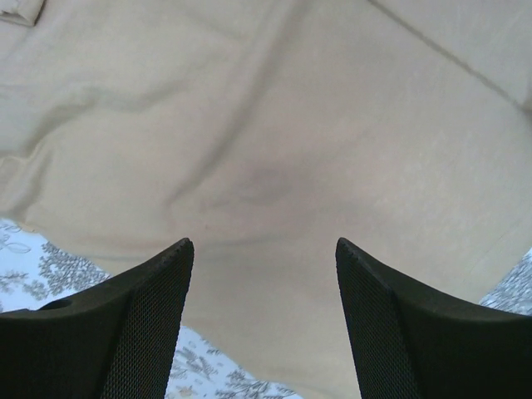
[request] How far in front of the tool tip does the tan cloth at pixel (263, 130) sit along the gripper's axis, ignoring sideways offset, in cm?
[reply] 10.6 centimetres
